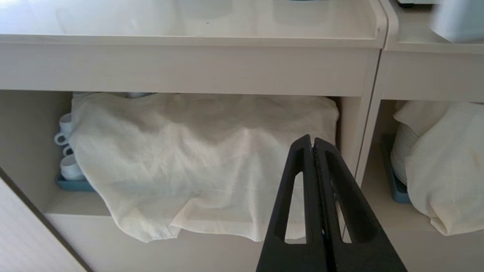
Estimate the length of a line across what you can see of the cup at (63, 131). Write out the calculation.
Physical span ≈ 9.7 cm
Edge pixels: (59, 145), (69, 113)
Apparent span = √((69 - 59)² + (145 - 113)²) = 34 px
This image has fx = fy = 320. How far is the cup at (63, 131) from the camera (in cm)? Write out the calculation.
Distance from the camera = focal length · physical span / apparent span = 320 · 9.7 / 34 = 91.3 cm
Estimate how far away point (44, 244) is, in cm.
94.0
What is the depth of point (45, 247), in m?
0.948
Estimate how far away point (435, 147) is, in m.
0.739
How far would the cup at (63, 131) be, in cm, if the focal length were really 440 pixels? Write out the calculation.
Distance from the camera = focal length · physical span / apparent span = 440 · 9.7 / 34 = 125.5 cm
